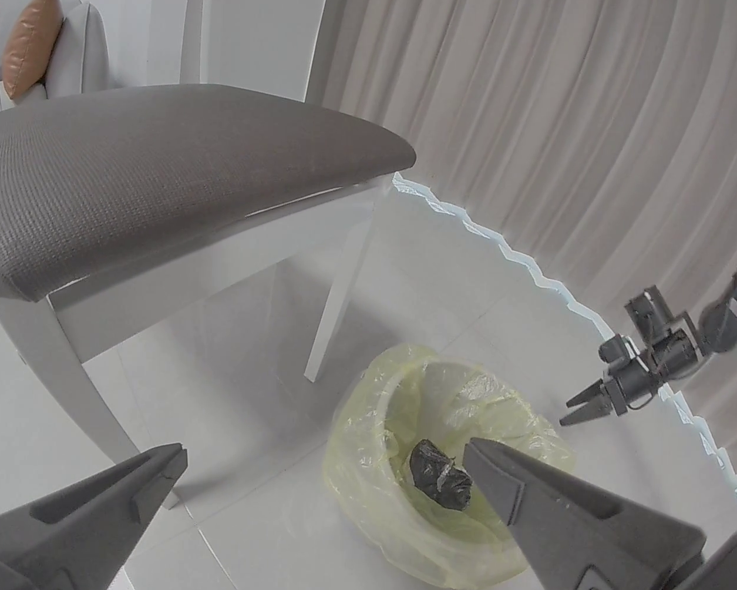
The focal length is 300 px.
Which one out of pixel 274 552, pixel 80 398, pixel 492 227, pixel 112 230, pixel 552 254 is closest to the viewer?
pixel 112 230

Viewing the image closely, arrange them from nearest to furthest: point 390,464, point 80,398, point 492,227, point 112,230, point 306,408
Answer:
point 112,230, point 80,398, point 390,464, point 306,408, point 492,227

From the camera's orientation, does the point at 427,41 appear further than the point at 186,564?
Yes

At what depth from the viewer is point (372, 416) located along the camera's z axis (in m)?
0.296

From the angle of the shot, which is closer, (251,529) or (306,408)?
(251,529)

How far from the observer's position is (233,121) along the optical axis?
210mm

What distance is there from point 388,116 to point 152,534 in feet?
6.078

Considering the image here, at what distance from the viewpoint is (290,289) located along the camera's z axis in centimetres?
74.6

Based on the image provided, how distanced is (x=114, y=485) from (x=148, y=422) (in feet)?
1.568

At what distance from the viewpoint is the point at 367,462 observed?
26.2 centimetres

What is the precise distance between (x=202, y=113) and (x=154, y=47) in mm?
873

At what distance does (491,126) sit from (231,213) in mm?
1507

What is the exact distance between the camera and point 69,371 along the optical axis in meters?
0.112

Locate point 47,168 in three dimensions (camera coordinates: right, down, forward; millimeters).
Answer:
(-159, -66, 94)

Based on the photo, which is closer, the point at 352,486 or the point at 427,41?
the point at 352,486

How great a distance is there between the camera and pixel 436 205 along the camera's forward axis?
5.131 ft

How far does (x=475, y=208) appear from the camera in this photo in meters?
1.441

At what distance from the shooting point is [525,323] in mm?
998

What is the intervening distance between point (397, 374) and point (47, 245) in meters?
0.327

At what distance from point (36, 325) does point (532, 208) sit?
1531 mm

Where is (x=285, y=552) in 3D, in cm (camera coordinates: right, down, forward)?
(-10.3, 36.5, 33.7)

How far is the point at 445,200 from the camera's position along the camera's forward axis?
1.539 m

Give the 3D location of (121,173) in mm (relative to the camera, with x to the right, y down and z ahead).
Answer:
(-113, -58, 107)
